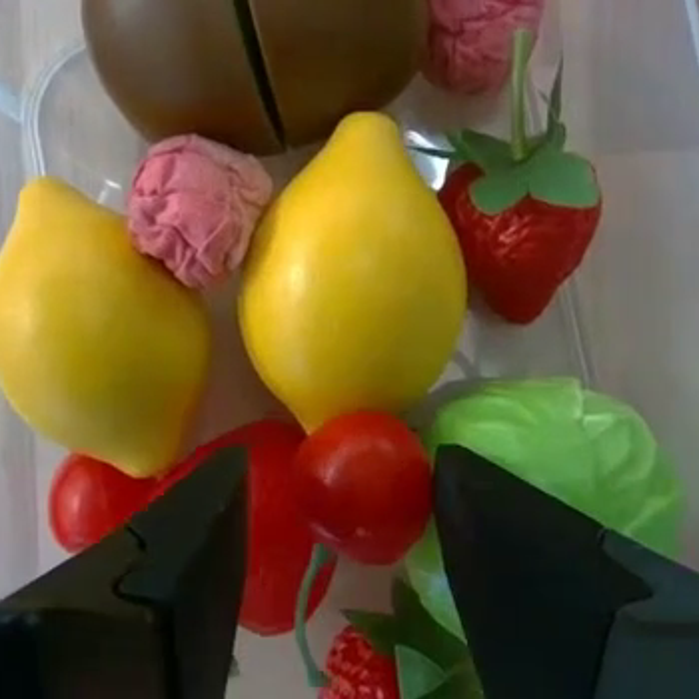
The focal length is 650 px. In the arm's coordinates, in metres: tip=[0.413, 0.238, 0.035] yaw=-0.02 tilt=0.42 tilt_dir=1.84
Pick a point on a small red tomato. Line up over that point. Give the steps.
Small red tomato: pixel (362, 480)
Spot straight below the gripper: (356, 479)
Error right in the picture ≈ 0.001 m
Error up in the picture ≈ 0.000 m
Picture right, in the arm's axes = (cos(yaw), sin(yaw)) = (cos(-0.02), sin(-0.02)) = (1.000, -0.020)
Picture up, in the arm's axes = (-sin(yaw), cos(yaw)) = (0.020, 1.000)
Move = error right · picture right + error up · picture up = 0.001 · (1.000, -0.020) + 0.000 · (0.020, 1.000) = (0.001, 0.000) m
New position = tip + move = (0.413, 0.238) + (0.001, 0.000) = (0.414, 0.238) m
Length of the move = √(0.001² + 0.000²) = 0.001 m
Lined up before the move (within 0.02 m)? 0.001 < 0.02, so yes
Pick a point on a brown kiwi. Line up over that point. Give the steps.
Brown kiwi: pixel (254, 62)
Spot straight below the gripper: (356, 479)
Error right in the picture ≈ -0.016 m
Error up in the picture ≈ 0.071 m
Picture right, in the arm's axes = (cos(yaw), sin(yaw)) = (cos(-0.02), sin(-0.02)) = (1.000, -0.020)
Picture up, in the arm's axes = (-sin(yaw), cos(yaw)) = (0.020, 1.000)
Move = error right · picture right + error up · picture up = -0.016 · (1.000, -0.020) + 0.071 · (0.020, 1.000) = (-0.015, 0.071) m
New position = tip + move = (0.413, 0.238) + (-0.015, 0.071) = (0.398, 0.309) m
Length of the move = √((-0.015)² + 0.071²) = 0.073 m
Lined up before the move (within 0.02 m)? 0.073 ≥ 0.02, so no
